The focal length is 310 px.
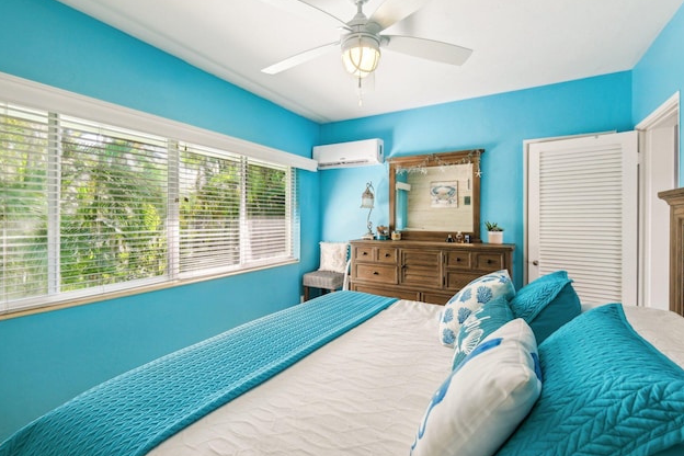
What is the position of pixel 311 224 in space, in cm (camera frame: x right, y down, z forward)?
(-40, -5, 415)

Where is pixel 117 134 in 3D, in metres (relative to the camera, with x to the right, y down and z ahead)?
(-1.61, -0.67, 2.21)

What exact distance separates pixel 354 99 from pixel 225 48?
143cm

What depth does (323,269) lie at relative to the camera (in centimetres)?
406

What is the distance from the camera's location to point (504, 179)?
3215mm

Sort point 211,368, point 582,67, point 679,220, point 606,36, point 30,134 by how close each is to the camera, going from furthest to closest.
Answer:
point 582,67
point 606,36
point 30,134
point 679,220
point 211,368

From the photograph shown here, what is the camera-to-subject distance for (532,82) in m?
2.97

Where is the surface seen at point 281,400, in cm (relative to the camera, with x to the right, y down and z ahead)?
(-20, 58, 104)

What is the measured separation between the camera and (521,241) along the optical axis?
10.3 ft

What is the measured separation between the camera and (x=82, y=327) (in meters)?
1.99

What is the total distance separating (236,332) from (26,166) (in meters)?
1.59

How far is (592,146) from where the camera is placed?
2.76m

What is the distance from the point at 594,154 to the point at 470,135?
3.58 feet

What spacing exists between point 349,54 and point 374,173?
226 cm

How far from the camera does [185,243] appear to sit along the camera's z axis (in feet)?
8.75

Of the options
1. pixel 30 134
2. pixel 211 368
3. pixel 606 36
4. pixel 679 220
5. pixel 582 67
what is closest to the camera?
pixel 211 368

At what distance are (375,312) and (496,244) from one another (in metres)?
1.64

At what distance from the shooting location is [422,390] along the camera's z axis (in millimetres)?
1104

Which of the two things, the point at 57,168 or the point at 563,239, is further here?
the point at 563,239

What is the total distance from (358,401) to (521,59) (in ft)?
9.33

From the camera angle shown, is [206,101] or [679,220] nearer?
[679,220]

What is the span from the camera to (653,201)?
2.54m

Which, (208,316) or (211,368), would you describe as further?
(208,316)
